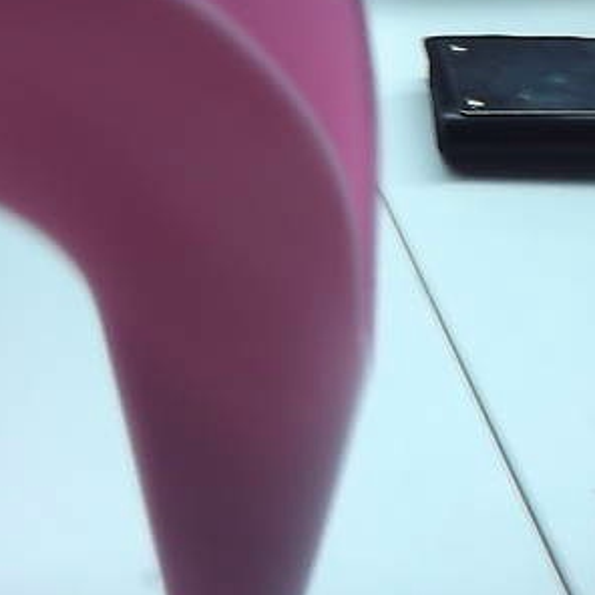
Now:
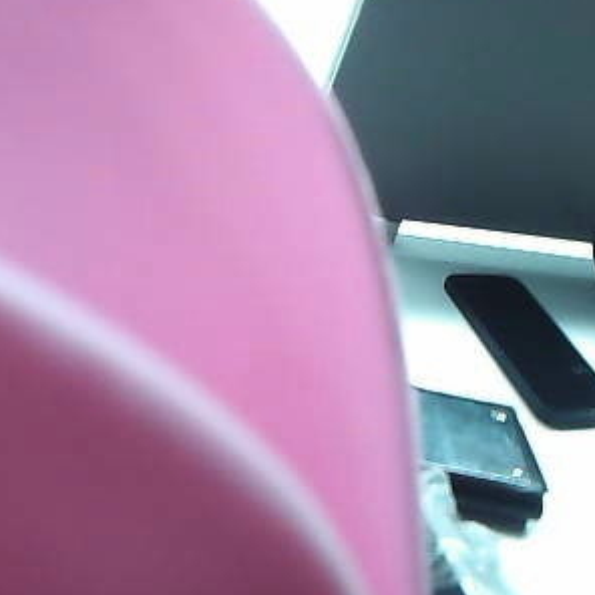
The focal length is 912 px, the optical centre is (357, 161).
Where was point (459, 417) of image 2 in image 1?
out of view
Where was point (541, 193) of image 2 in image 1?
out of view
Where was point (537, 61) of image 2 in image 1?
out of view
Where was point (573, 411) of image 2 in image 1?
out of view
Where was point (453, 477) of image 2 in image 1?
out of view
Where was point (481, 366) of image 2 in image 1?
out of view
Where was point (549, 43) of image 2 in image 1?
out of view
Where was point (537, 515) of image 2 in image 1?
out of view
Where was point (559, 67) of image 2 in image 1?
out of view
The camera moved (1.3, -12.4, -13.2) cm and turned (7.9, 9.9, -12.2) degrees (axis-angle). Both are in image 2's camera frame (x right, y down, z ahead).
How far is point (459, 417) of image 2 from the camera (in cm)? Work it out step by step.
In image 1: out of view, so can't triangulate
Depth by eye ≈ 58.4 cm
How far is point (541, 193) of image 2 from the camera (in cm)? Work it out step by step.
In image 1: out of view, so can't triangulate
Depth by eye ≈ 81.3 cm
